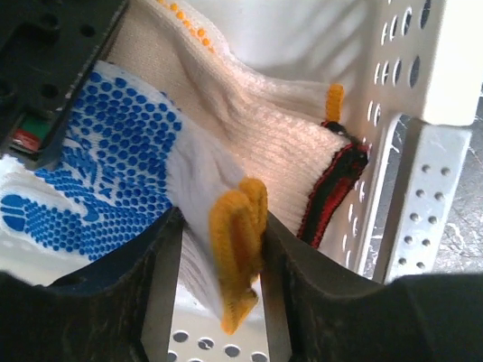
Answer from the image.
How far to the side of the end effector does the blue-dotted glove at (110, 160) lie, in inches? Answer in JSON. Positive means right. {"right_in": -1.6}
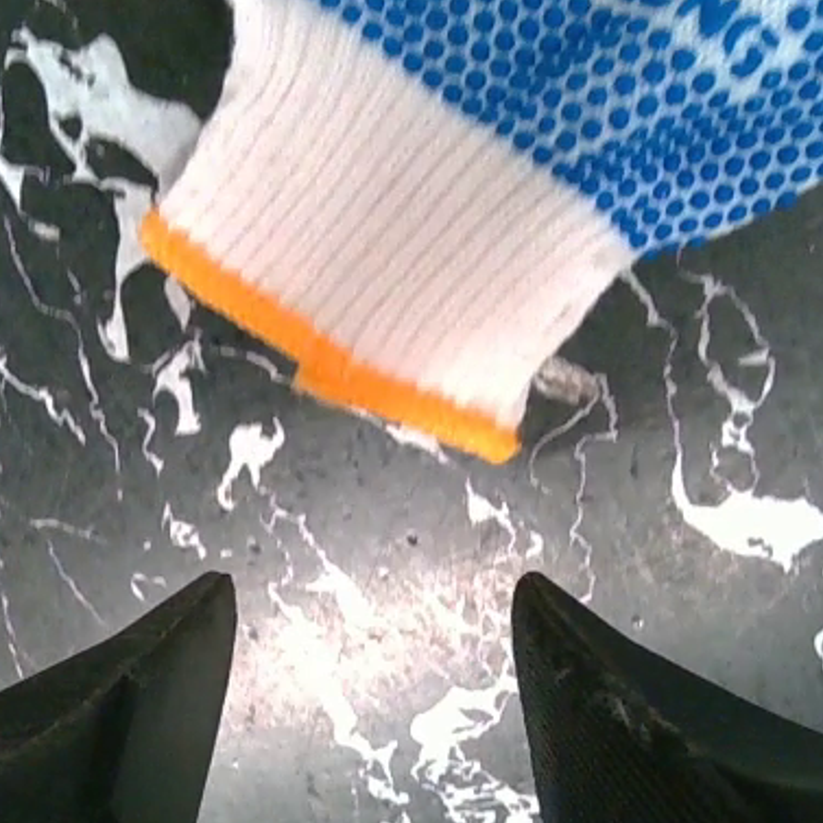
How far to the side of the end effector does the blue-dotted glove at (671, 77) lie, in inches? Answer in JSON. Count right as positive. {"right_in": 1.8}
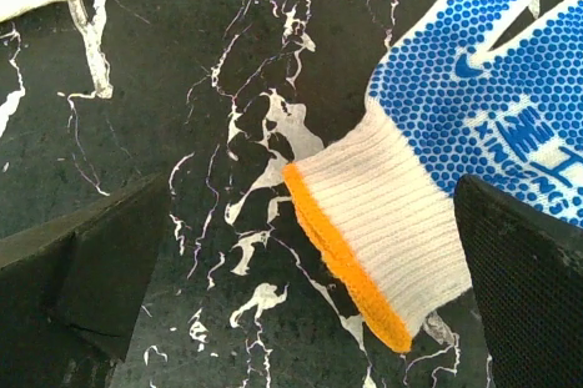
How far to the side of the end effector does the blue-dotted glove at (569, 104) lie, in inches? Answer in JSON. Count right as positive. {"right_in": 4.1}
